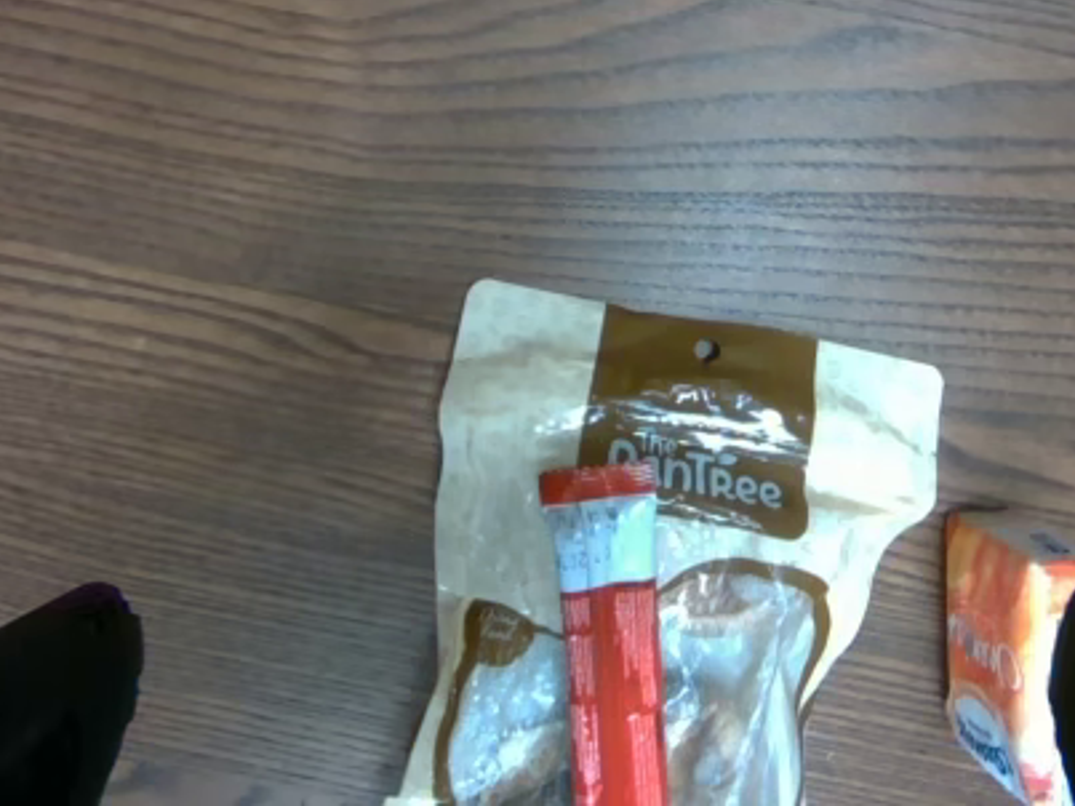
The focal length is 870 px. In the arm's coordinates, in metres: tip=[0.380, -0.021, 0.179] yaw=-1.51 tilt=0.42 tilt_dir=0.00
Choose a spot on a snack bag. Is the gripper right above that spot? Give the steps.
Snack bag: pixel (780, 420)
Going straight down, the gripper lands at: (567, 422)
Error right in the picture ≈ 0.065 m
Error up in the picture ≈ 0.000 m
Picture right, in the arm's axes = (cos(yaw), sin(yaw)) = (cos(-1.51), sin(-1.51)) = (0.061, -0.998)
Picture up, in the arm's axes = (-sin(yaw), cos(yaw)) = (0.998, 0.061)
Move = error right × picture right + error up × picture up = 0.065 × (0.061, -0.998) + 0.000 × (0.998, 0.061) = (0.004, -0.065) m
Goal = tip + move = (0.380, -0.021) + (0.004, -0.065) = (0.384, -0.086) m
Length of the move = √(0.004² + (-0.065)²) = 0.065 m
Lined up (within 0.02 m)? 0.065 ≥ 0.02, so no
